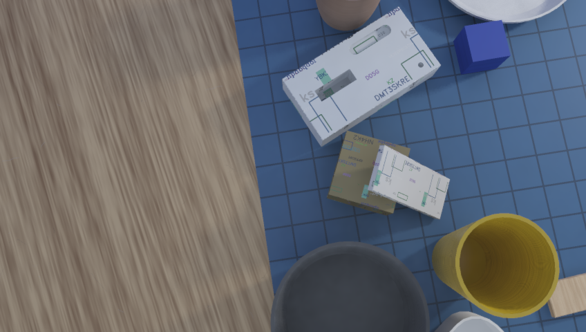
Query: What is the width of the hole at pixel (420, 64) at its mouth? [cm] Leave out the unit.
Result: 0.5
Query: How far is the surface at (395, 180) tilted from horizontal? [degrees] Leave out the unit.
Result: 40
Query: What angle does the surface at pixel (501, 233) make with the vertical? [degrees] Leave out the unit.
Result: 6
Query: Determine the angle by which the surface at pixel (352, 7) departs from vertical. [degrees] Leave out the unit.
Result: 1
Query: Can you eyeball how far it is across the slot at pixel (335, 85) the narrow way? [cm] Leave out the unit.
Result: 1.2
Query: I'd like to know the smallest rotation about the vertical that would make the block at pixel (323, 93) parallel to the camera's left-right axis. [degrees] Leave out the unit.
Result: 33
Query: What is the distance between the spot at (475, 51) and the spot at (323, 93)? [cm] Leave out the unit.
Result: 14.7
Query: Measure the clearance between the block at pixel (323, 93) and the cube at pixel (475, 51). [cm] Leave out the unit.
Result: 2.8
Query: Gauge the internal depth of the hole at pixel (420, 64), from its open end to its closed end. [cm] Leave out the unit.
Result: 0.6
